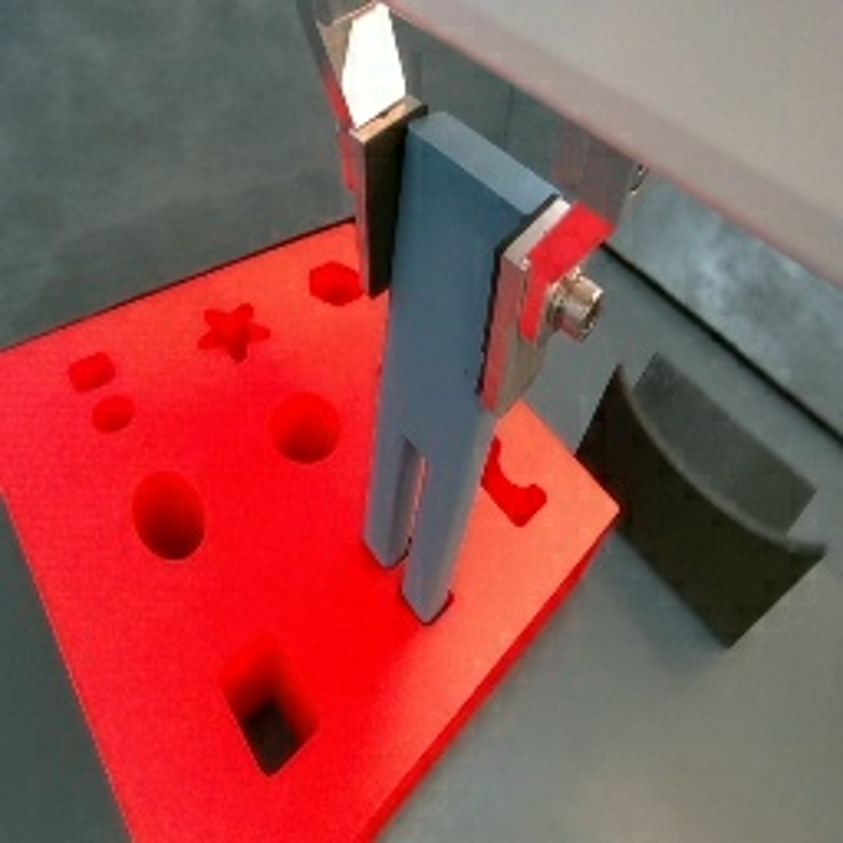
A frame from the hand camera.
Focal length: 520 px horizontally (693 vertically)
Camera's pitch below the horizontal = 44°
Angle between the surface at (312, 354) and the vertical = 90°
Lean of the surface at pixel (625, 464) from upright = 0°
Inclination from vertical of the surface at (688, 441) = 41°
